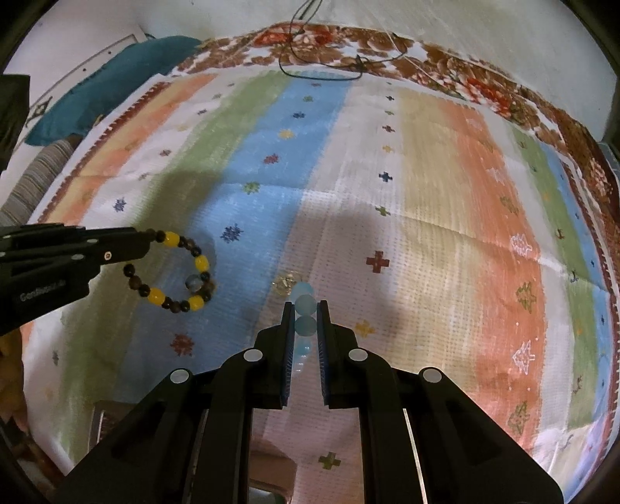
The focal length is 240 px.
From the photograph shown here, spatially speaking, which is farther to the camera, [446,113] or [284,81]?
[284,81]

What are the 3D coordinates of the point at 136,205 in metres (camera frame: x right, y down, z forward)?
(-0.226, -0.062, 0.247)

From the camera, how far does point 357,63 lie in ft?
1.496

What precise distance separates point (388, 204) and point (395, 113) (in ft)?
0.726

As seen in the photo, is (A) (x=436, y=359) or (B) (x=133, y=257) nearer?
(B) (x=133, y=257)

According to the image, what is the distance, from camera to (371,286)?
0.193 meters

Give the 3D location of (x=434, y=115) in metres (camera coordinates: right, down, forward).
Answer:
(0.231, -0.255, 0.342)

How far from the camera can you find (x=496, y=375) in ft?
0.481

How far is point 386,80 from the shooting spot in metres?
0.415

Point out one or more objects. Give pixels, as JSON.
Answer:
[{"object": "silver ring", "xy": [192, 282]}, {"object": "pale blue bead bracelet", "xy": [305, 325]}]

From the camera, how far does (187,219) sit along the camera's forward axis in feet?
0.774

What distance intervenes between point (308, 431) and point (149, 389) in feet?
0.459

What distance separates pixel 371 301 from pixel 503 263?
167 millimetres

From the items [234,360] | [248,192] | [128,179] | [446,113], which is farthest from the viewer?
[446,113]

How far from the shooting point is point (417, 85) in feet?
1.361

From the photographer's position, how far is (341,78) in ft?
1.345

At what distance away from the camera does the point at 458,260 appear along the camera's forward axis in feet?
0.660

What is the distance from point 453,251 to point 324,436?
203 mm
